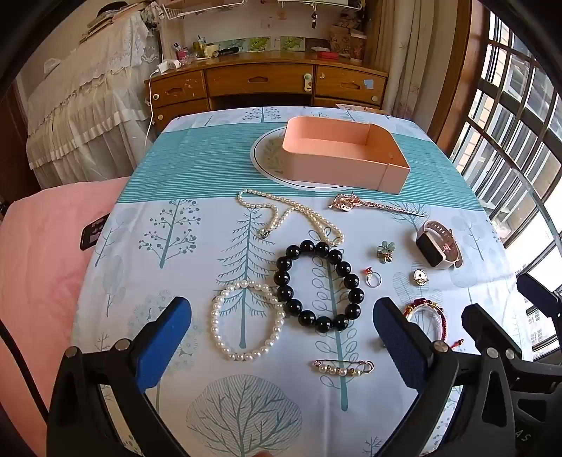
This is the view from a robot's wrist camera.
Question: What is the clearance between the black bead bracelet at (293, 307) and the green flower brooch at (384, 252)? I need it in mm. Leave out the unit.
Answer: 41

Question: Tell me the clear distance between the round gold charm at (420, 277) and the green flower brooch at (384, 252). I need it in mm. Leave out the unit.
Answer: 31

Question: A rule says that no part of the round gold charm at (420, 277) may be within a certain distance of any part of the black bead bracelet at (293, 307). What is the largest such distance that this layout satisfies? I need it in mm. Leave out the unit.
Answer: 71

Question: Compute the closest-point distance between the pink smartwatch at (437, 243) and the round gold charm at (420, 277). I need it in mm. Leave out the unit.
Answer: 13

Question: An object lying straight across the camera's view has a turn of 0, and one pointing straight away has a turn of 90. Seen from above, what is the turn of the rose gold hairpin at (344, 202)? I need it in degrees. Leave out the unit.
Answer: 1

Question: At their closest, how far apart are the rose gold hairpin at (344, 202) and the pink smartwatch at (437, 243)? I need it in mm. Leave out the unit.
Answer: 20

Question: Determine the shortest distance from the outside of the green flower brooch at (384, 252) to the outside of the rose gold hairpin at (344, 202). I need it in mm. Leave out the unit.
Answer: 55

